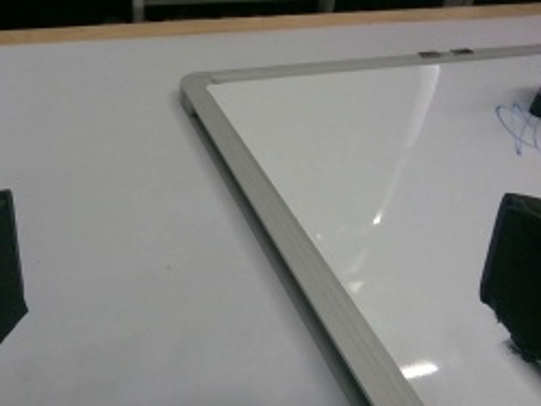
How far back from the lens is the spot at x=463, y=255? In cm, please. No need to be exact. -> 23
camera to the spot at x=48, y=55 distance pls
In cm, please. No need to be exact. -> 37
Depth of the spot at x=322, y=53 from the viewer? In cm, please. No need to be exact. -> 42
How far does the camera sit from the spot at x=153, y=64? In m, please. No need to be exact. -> 0.37
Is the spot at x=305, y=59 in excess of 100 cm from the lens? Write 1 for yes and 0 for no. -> 0
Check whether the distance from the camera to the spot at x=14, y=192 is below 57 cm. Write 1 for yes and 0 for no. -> 1
